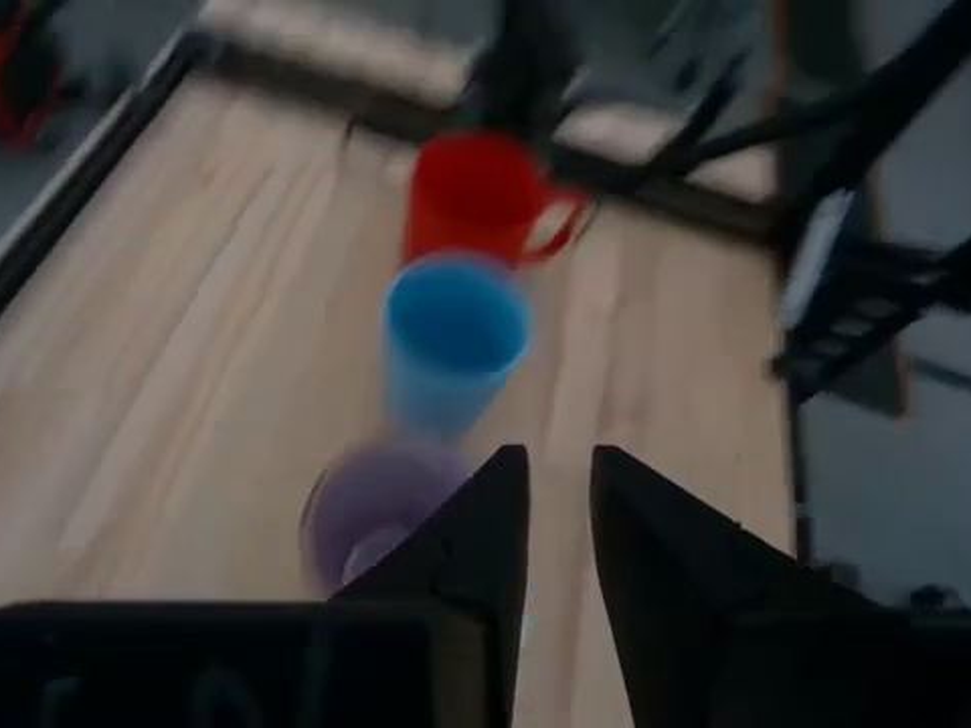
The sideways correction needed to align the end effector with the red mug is 2.8 cm to the left.
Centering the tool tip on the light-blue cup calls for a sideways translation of 4.2 cm to the left.
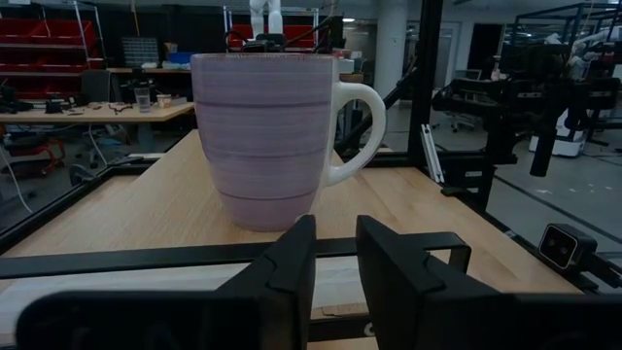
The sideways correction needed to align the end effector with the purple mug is 3.2 cm to the left.
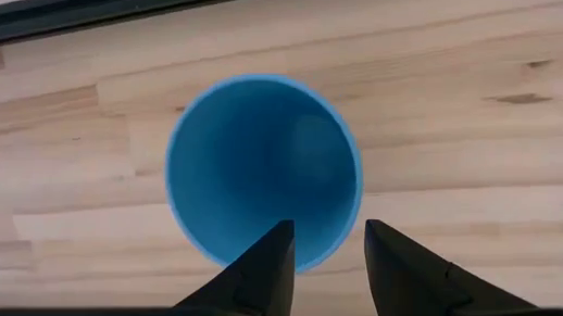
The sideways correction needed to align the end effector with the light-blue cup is 3.5 cm to the left.
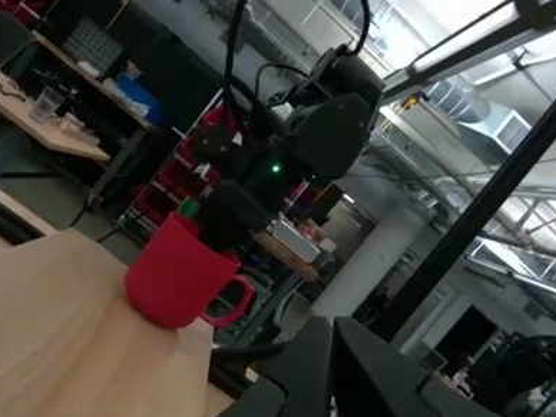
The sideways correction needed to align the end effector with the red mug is 11.5 cm to the left.
